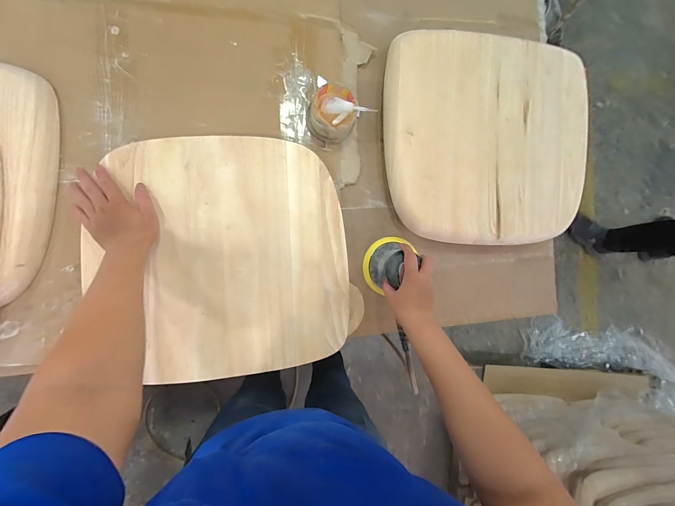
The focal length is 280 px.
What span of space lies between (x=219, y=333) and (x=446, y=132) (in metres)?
0.559

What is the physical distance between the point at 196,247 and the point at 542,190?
66.1 centimetres

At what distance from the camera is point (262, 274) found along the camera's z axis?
1.680 ft

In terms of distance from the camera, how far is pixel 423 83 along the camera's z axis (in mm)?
534

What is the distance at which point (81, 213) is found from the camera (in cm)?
44.7

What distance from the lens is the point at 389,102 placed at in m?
0.543

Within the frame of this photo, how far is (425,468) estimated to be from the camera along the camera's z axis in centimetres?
130.4

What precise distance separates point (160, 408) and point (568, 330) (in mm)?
1860

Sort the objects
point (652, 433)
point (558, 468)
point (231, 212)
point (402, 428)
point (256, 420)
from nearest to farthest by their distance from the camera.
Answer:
1. point (256, 420)
2. point (231, 212)
3. point (558, 468)
4. point (652, 433)
5. point (402, 428)

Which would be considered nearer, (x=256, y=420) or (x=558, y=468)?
(x=256, y=420)

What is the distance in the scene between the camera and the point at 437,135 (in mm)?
538

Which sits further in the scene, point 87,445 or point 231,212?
point 231,212

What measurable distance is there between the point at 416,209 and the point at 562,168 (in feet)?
1.046

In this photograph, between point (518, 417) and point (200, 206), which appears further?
point (518, 417)

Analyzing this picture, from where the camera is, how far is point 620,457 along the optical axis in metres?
0.839

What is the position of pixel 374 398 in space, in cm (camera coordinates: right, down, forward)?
(16.8, 65.7, 128.0)

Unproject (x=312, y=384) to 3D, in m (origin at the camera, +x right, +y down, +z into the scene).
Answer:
(-0.077, 0.410, 0.886)

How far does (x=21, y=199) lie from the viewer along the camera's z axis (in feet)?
1.480

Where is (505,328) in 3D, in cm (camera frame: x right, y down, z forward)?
(79.9, 35.9, 134.8)

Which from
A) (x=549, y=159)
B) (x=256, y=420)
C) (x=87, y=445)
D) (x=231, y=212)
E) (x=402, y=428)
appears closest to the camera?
(x=87, y=445)

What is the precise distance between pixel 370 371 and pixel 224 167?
1.093 meters

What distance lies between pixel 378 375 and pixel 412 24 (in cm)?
123.8

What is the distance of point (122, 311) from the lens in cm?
33.3
